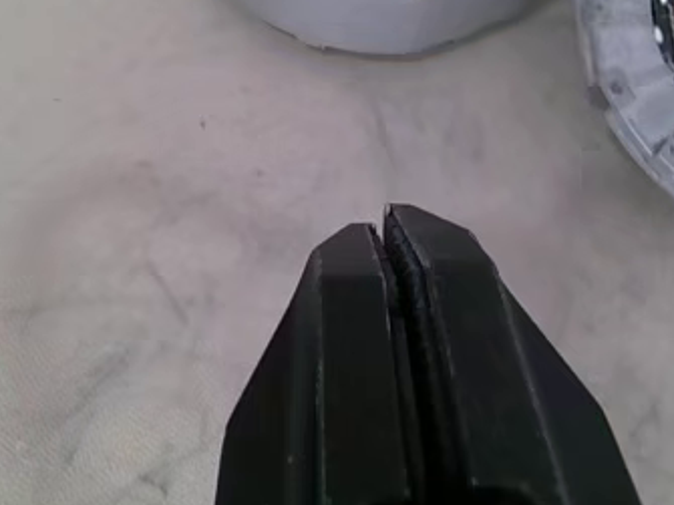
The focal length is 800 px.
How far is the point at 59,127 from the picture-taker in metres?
0.166

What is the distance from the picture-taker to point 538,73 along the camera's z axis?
17.9 cm

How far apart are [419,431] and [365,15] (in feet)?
0.374

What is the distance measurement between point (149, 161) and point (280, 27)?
41mm

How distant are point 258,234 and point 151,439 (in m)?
0.044

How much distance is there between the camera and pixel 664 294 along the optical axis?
163mm

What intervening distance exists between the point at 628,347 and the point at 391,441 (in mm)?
110

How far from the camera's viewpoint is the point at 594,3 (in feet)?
0.499

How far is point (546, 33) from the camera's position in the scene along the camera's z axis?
18.3cm

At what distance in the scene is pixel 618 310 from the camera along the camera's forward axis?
161 mm

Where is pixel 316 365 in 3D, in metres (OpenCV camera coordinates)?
(-0.002, 0.009, 0.069)

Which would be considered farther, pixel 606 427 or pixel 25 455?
pixel 25 455

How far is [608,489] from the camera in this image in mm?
63

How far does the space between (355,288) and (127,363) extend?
0.288ft

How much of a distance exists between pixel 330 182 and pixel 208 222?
0.027 metres

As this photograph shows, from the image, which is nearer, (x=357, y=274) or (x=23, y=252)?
(x=357, y=274)

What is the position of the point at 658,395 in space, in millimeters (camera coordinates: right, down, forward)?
(62, 27, 156)

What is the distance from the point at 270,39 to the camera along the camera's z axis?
17.8 centimetres

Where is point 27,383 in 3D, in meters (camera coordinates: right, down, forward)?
(-0.058, 0.024, 0.149)

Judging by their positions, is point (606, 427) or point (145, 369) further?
point (145, 369)

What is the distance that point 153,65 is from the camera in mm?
173
